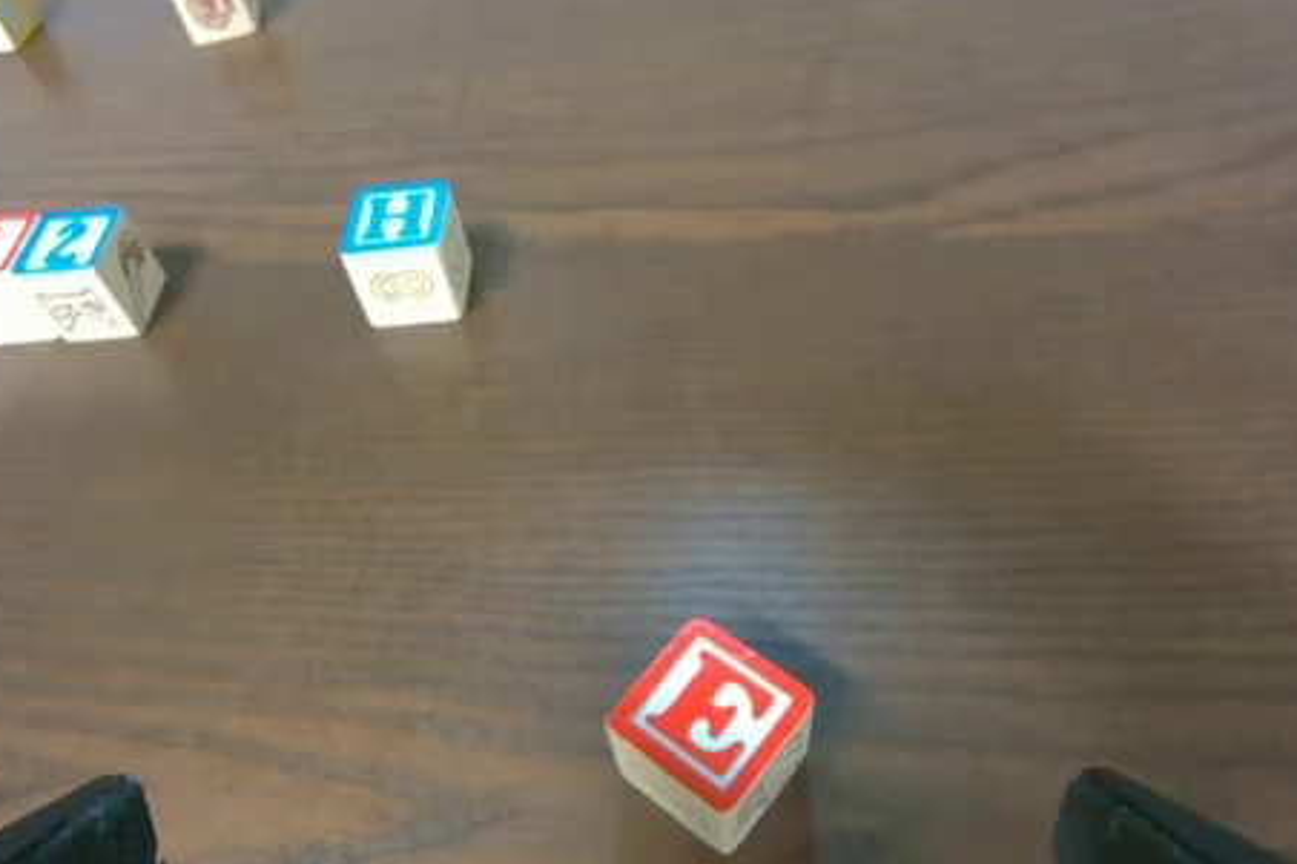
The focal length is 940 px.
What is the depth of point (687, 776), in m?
0.173
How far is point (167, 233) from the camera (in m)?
0.340
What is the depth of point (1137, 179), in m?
0.288
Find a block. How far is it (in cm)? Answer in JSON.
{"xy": [406, 251], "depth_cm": 27.0}
